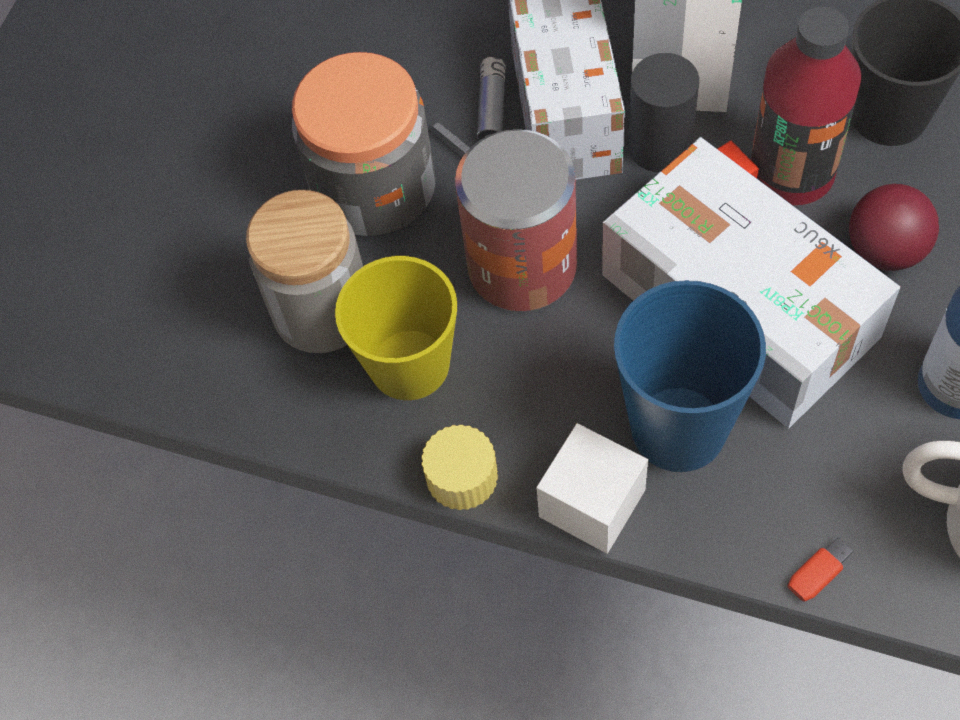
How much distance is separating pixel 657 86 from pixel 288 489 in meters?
0.968

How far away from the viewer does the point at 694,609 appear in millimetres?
1674

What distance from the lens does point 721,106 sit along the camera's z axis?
3.345 ft

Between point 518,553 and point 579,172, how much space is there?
2.651 ft

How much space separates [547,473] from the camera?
853 millimetres

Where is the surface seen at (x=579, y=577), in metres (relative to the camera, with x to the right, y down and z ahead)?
(0.118, 0.258, 1.702)

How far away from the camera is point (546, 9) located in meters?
0.987

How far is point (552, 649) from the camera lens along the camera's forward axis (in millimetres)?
1664

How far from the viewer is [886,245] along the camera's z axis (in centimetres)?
91.6

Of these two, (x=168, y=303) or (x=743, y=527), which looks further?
(x=168, y=303)

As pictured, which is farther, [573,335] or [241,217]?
[241,217]

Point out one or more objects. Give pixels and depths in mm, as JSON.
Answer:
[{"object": "cylinder", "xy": [662, 110], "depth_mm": 943}, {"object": "battery", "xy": [491, 97], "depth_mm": 1023}]

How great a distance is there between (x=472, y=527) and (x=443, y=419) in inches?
2.92

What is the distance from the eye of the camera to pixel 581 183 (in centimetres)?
100.5

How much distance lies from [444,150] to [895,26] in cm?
32.2

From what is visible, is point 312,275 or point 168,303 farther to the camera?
point 168,303

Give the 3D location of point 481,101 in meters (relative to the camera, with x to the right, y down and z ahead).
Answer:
(0.001, -0.185, 1.025)

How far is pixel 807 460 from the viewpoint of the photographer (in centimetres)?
89.8
